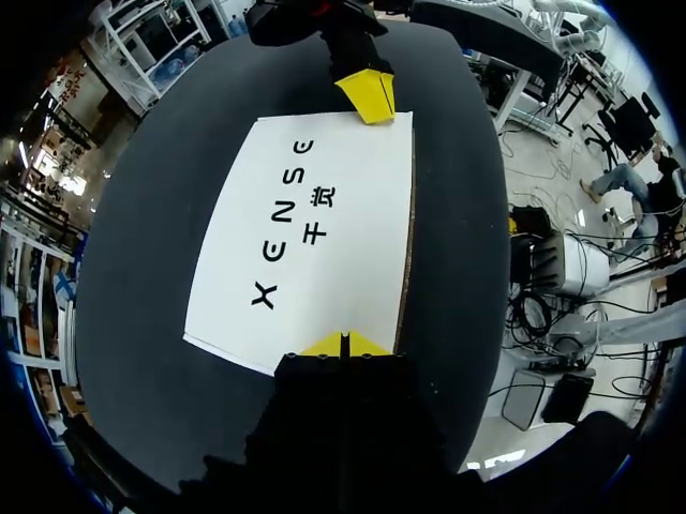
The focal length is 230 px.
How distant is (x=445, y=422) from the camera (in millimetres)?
128

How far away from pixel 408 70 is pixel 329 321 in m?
0.33

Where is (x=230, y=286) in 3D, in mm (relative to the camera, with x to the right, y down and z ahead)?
(-70, 21, 125)

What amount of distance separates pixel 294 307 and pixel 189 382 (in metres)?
0.16

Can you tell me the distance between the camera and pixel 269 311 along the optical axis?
118 millimetres

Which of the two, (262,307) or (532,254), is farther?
(532,254)

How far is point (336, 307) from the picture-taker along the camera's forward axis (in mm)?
115

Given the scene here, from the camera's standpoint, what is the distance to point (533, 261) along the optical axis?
743 mm

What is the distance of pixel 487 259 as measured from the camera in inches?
6.28

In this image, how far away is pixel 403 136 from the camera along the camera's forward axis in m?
0.15

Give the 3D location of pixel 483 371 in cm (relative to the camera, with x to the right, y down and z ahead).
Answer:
(11.0, 9.5, 13.6)

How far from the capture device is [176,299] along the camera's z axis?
176 millimetres

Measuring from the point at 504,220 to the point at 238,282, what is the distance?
217mm

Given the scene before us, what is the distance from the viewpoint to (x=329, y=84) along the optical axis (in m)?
0.23

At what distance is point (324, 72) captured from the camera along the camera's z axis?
0.792 ft

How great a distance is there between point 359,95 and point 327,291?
0.416 ft

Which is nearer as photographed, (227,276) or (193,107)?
(227,276)

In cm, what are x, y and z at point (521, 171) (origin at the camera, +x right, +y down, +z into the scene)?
(107.9, -48.9, 101.1)

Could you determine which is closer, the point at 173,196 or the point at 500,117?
the point at 173,196

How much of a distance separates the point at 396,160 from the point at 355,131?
0.133ft

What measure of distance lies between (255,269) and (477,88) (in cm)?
35.6

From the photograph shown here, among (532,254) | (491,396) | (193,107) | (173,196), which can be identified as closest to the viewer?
(173,196)

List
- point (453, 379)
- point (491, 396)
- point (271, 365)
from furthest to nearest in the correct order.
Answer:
point (491, 396) > point (453, 379) > point (271, 365)
